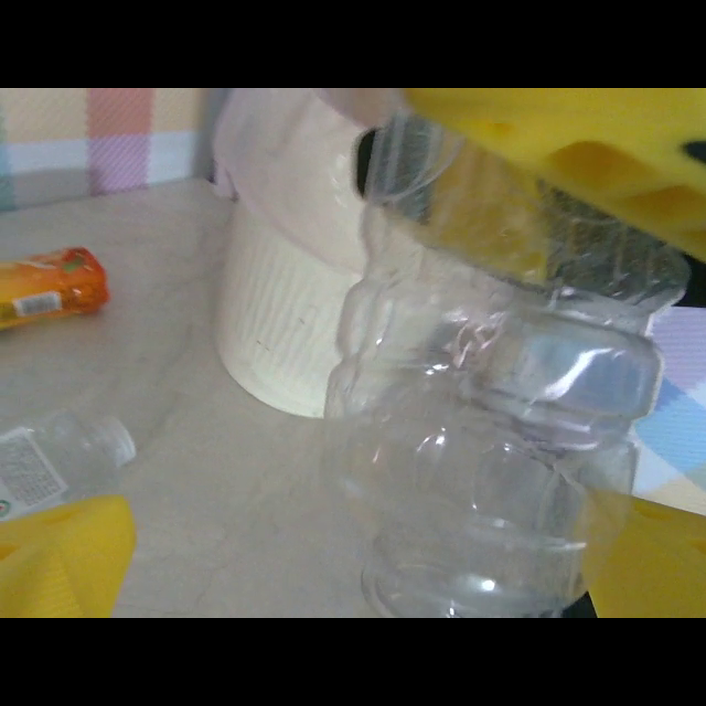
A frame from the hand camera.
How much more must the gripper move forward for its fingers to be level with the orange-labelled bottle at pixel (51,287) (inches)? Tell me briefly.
12.2 inches.
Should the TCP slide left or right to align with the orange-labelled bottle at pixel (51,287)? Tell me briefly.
It's left for the orange-labelled bottle at pixel (51,287).
